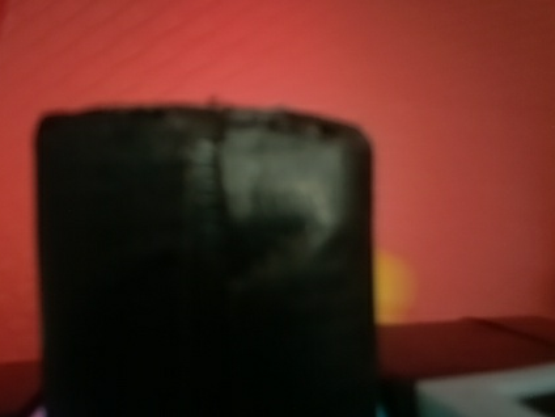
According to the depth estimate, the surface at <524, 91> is 19.7 cm from the camera.
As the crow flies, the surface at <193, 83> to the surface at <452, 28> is 11.2 cm.
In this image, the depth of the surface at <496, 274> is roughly 18.4 cm.
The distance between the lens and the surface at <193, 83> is 16.8 cm.
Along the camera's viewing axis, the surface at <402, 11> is 19.0 cm out.
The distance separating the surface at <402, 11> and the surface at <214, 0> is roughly 7.8 cm.
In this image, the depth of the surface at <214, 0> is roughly 17.4 cm.
